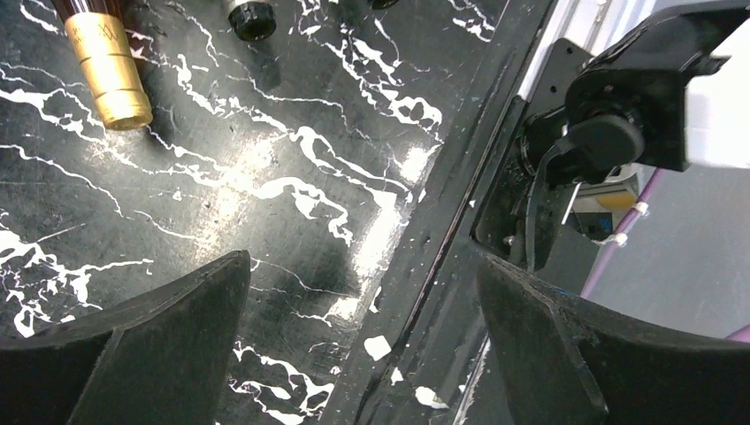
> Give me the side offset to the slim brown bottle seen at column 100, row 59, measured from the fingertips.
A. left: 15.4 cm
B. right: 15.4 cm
A
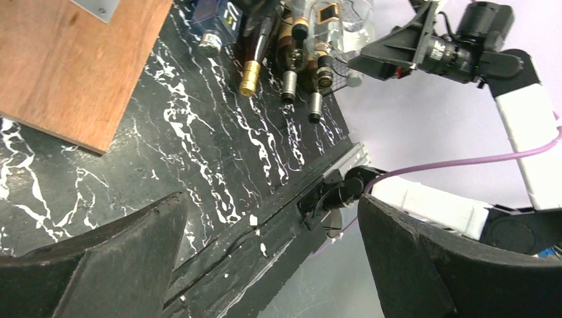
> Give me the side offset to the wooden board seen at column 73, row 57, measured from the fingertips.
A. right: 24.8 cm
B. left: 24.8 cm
B
